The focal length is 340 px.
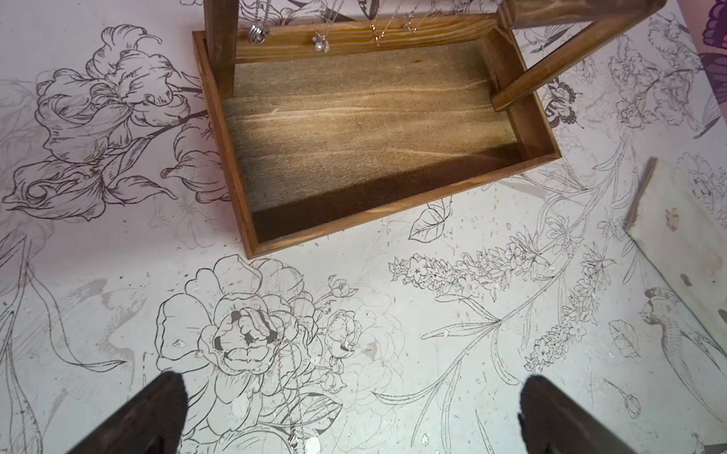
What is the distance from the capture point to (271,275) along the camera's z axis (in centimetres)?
25.5

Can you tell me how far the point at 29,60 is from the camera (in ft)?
0.71

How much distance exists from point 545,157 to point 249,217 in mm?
280

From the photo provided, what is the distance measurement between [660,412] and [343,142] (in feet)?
1.36

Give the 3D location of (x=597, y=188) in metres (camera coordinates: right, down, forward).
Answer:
(0.272, -0.044, 0.404)

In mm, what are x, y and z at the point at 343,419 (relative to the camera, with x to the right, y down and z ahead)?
(-15, 129, 259)

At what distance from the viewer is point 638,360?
379 millimetres

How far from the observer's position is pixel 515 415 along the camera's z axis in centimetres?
31.3

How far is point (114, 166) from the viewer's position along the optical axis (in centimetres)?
22.6

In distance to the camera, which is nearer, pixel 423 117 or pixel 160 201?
pixel 160 201

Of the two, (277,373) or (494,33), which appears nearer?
(277,373)

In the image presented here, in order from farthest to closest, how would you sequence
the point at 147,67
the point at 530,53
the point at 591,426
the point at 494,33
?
1. the point at 530,53
2. the point at 494,33
3. the point at 147,67
4. the point at 591,426

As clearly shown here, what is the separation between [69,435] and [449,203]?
1.005 ft

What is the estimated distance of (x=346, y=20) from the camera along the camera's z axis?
1.032 feet

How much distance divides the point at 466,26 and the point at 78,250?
36.2cm

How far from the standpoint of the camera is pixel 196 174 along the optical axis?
245 millimetres

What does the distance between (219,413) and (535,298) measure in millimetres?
287

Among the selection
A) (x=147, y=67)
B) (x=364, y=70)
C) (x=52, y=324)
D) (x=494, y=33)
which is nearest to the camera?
(x=52, y=324)

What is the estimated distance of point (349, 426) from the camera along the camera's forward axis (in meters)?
0.26

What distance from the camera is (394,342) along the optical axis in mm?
282

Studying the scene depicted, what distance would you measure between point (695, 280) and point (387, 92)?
431mm

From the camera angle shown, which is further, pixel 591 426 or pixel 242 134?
pixel 242 134

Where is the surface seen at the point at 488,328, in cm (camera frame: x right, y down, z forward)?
(11.0, 8.3, 31.7)
